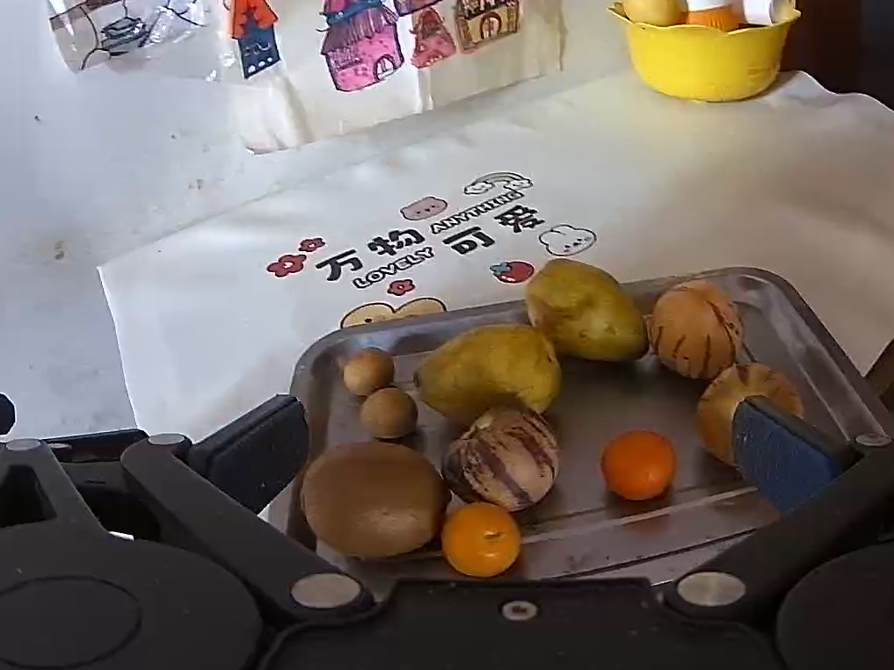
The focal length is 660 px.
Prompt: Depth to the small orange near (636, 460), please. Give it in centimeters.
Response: 27.7

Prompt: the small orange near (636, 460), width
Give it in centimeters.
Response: 3.3

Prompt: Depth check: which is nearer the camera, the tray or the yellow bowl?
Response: tray

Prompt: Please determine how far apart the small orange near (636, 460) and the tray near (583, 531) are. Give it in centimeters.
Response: 4.0

